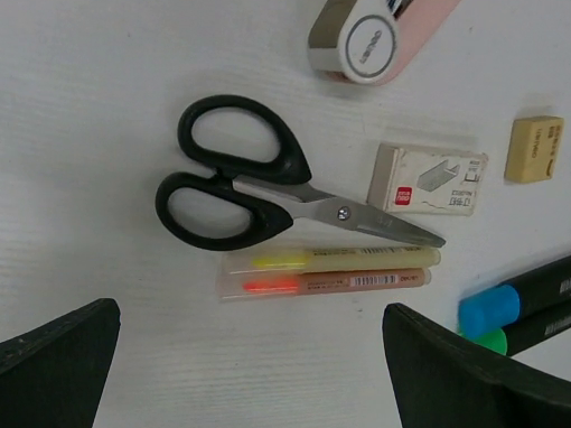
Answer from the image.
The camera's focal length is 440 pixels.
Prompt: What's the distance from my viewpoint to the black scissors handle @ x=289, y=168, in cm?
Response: 18.7 centimetres

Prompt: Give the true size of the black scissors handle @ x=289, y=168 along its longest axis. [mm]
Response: 50 millimetres

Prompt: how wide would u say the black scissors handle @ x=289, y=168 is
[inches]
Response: 1.2 inches

